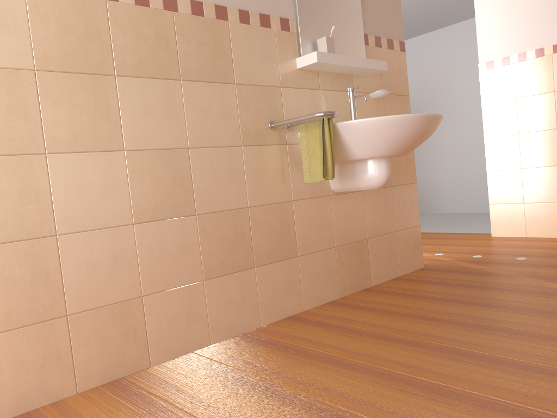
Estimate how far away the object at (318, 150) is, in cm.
216.4
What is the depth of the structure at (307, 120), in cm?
212.1
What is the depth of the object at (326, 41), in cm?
236.3
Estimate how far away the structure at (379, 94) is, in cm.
269.8
